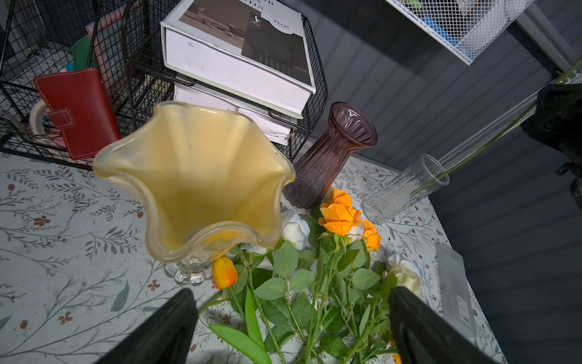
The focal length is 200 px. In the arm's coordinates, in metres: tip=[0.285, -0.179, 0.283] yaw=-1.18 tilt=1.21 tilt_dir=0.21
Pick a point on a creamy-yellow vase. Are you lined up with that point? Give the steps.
Creamy-yellow vase: pixel (195, 176)
Going straight down, the gripper lands at: (209, 342)
Error right in the image: about -0.071 m
Error up in the image: about 0.133 m
Image right, in the arm's axes = (cos(yaw), sin(yaw)) = (cos(-1.18), sin(-1.18)) = (0.381, -0.925)
Image up, in the arm's axes = (-sin(yaw), cos(yaw)) = (0.925, 0.381)
Move = error right * image right + error up * image up = -0.071 * (0.381, -0.925) + 0.133 * (0.925, 0.381) = (0.096, 0.116) m
Target = tip + move = (0.285, -0.179) + (0.096, 0.116) = (0.381, -0.063) m
Distance to move = sqrt(0.096^2 + 0.116^2) = 0.151 m
Lined up (within 0.02 m)? 0.151 >= 0.02, so no
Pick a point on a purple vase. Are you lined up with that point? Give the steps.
Purple vase: pixel (334, 154)
Going straight down, the gripper lands at: (209, 342)
Error right in the image: about 0.135 m
Error up in the image: about 0.251 m
Image right, in the arm's axes = (cos(yaw), sin(yaw)) = (cos(-1.18), sin(-1.18)) = (0.381, -0.925)
Image up, in the arm's axes = (-sin(yaw), cos(yaw)) = (0.925, 0.381)
Move = error right * image right + error up * image up = 0.135 * (0.381, -0.925) + 0.251 * (0.925, 0.381) = (0.284, -0.029) m
Target = tip + move = (0.285, -0.179) + (0.284, -0.029) = (0.569, -0.208) m
Distance to move = sqrt(0.284^2 + (-0.029)^2) = 0.285 m
Lined up (within 0.02 m)? 0.285 >= 0.02, so no
